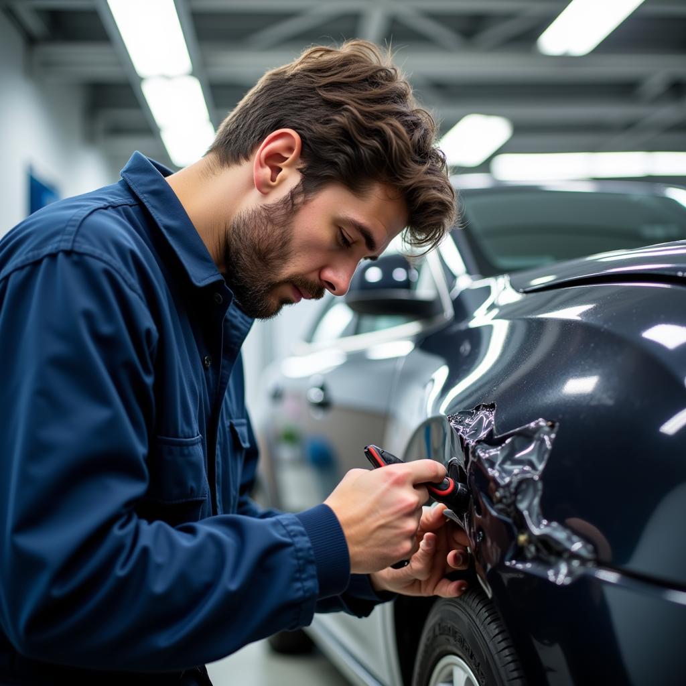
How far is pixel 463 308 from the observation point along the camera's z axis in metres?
1.55

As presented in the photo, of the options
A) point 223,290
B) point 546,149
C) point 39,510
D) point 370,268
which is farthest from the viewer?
point 546,149

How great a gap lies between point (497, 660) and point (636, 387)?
1.38ft

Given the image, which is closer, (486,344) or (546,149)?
(486,344)

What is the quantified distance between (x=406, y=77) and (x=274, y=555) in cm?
94

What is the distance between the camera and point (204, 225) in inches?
48.9

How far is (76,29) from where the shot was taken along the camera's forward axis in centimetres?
568

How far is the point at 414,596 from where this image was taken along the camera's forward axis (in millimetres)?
1428

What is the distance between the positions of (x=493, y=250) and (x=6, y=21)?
14.5 feet

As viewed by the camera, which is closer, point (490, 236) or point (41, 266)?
point (41, 266)

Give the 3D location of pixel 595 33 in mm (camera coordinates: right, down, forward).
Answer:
(1593, -1947, 4754)

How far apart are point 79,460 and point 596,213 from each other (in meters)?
1.74

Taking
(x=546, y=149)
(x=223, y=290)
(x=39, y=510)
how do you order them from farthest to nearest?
(x=546, y=149), (x=223, y=290), (x=39, y=510)

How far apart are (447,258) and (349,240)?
607mm

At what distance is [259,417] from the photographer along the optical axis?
3.13 metres

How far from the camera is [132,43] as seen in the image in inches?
171

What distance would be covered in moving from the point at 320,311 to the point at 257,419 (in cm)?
53

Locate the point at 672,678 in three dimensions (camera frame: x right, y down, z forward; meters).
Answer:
(0.35, 0.35, 0.79)

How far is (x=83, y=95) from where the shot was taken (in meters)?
6.95

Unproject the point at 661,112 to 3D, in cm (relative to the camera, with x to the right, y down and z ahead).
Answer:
(301, -217, 713)

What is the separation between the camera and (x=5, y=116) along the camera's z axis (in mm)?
4875

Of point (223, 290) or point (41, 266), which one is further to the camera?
point (223, 290)

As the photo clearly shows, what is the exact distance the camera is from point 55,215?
3.20ft
